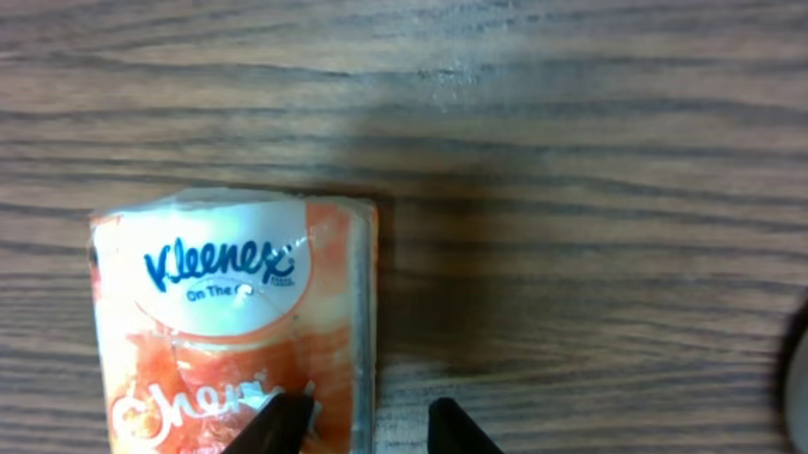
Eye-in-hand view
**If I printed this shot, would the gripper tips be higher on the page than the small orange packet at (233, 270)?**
No.

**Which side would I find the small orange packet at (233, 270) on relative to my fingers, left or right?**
Left.

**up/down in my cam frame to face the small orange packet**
Up.

